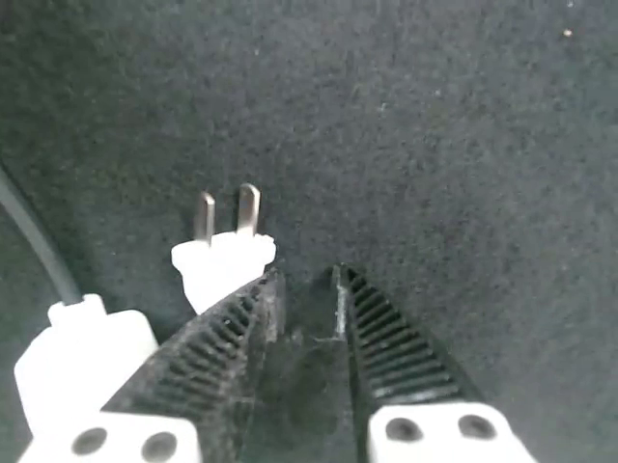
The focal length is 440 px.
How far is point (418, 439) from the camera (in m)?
0.07
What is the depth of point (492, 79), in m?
0.12
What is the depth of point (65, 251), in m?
0.11
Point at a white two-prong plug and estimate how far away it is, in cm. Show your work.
Position in the image: (217, 264)
Endpoints: (202, 193), (240, 287)
Apparent span = √((240 − 202)² + (287 − 193)²) = 101 px
Actual span ≈ 2.8 cm
Depth = focal length × actual span / apparent span = 440 × 2.8 / 101 = 12.2 cm
